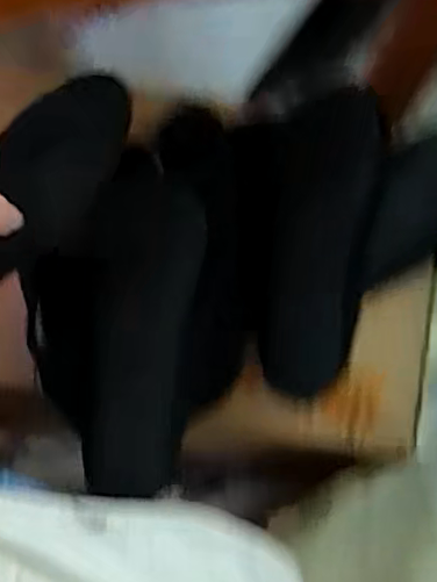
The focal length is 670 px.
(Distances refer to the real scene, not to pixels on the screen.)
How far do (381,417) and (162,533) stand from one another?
0.294 metres

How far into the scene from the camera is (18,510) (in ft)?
1.296

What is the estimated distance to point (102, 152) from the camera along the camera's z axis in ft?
1.469

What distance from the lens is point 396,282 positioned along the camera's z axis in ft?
2.108

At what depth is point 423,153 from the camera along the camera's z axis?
2.301ft

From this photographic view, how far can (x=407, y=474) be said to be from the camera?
86.9 centimetres

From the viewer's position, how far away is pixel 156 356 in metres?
0.540

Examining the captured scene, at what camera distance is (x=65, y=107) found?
0.447 meters

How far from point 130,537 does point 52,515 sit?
0.051 meters

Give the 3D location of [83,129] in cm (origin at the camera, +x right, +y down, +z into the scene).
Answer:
(-8.7, -9.9, 44.5)

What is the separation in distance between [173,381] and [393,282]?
0.227m

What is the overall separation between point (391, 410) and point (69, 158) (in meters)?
0.369

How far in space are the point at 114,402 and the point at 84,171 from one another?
7.65 inches

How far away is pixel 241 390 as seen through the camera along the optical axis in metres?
0.605

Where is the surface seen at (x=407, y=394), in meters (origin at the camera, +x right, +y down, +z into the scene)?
(0.171, 0.097, 0.631)

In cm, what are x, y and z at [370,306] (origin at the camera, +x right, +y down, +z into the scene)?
(13.6, 1.8, 64.2)

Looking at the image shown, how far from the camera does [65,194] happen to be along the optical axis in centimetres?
44.9
